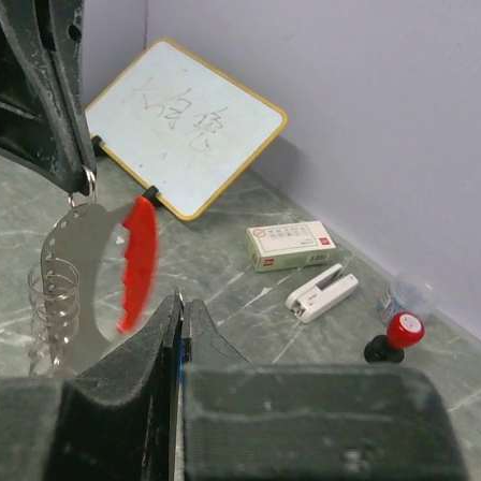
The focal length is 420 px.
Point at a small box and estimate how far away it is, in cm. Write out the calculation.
Pixel: (302, 244)
Edge pixels: (248, 250), (332, 241)
Size in the image = sqrt((332 - 248)**2 + (250 - 241)**2) = 84 px
True size ~ 11.5 cm
Depth = focal length * true size / size in the image = 420 * 11.5 / 84 = 57.5 cm
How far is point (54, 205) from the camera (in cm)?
60.5
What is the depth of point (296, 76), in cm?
61.4
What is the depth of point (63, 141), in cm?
18.8
